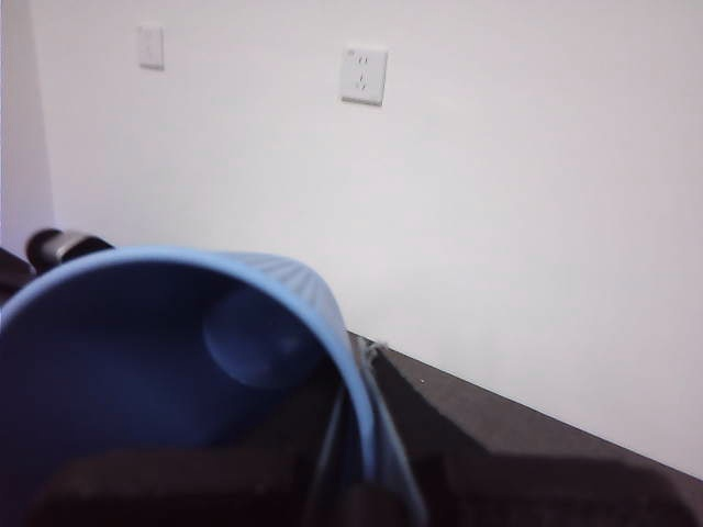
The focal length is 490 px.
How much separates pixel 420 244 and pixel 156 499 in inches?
33.29

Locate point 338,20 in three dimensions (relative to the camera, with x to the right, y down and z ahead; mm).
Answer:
(-36, -405, 833)

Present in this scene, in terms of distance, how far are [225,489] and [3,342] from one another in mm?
79

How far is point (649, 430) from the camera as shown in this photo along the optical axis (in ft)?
2.563

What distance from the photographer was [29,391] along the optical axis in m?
0.113

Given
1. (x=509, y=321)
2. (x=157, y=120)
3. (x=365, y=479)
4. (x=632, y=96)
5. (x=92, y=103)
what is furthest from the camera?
(x=92, y=103)

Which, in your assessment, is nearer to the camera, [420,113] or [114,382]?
[114,382]

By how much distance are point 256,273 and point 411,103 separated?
30.26 inches

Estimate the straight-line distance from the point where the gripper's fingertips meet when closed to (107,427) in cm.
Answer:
7.1

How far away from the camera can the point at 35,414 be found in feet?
0.376

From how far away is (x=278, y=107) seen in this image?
93.4 centimetres

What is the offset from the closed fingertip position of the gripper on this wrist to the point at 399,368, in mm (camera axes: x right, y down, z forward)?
(74, 177, 805)

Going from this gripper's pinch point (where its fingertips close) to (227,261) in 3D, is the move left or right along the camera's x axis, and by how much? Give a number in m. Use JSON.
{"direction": "left", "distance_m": 0.027}

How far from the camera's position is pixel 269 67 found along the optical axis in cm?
91.7

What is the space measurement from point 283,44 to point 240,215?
0.360 metres

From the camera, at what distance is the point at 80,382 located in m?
0.129

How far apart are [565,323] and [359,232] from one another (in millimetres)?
391

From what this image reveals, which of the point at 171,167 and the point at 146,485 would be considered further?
the point at 171,167

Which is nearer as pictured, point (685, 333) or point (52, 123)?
point (685, 333)

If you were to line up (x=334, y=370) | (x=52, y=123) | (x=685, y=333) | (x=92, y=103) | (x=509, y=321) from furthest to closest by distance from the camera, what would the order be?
1. (x=52, y=123)
2. (x=92, y=103)
3. (x=509, y=321)
4. (x=685, y=333)
5. (x=334, y=370)

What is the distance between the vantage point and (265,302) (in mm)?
189

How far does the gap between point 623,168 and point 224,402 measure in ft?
2.252

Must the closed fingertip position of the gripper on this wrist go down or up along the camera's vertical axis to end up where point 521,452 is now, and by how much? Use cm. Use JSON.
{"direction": "down", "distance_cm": 27.0}

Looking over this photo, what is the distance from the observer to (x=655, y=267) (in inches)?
27.87

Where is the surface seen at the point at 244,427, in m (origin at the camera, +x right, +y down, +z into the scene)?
(-0.040, 0.057, 0.170)

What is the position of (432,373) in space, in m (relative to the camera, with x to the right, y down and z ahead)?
(0.136, 0.213, 0.937)

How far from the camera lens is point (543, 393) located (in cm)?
85.7
